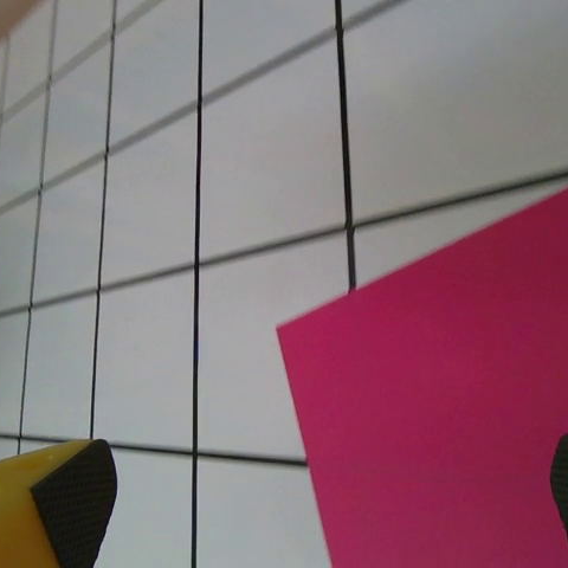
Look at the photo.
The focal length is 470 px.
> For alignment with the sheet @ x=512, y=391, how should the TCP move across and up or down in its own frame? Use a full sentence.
To center the sheet @ x=512, y=391 on the tool axis, the gripper moves 6.2 cm to the right and 2.9 cm down.
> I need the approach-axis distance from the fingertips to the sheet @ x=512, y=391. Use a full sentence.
Measured along the approach axis, the fingertips are short of the sheet @ x=512, y=391 by 5.8 cm.
